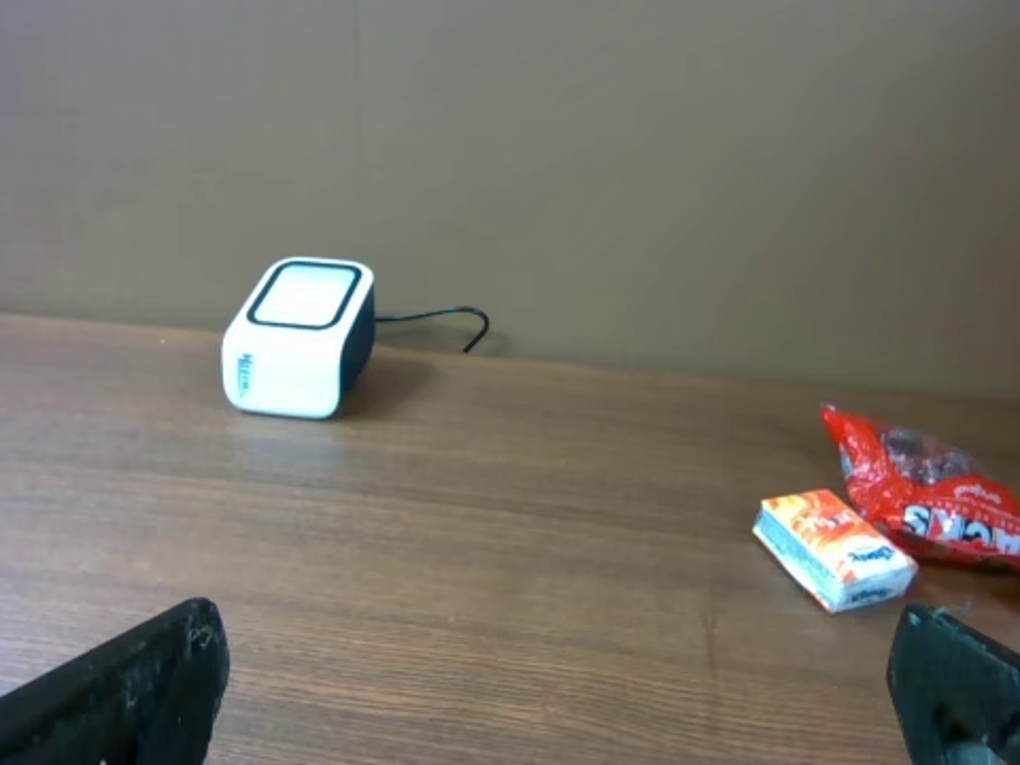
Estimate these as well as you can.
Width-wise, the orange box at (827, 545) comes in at 50 mm.
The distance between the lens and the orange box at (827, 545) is 367 mm.
